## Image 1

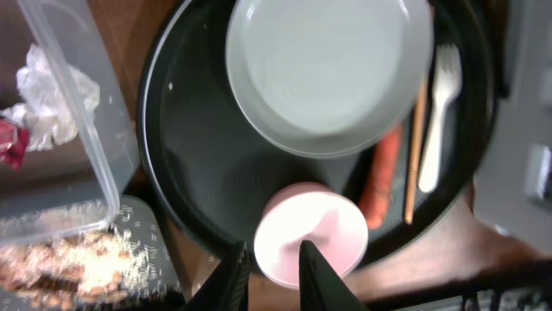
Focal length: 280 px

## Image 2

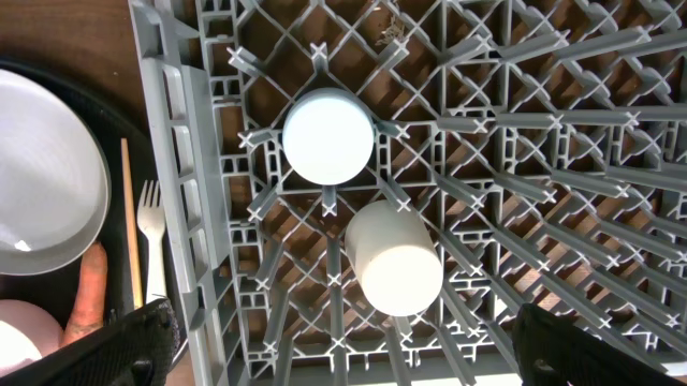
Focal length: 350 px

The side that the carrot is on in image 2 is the left.
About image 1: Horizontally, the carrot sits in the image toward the right.
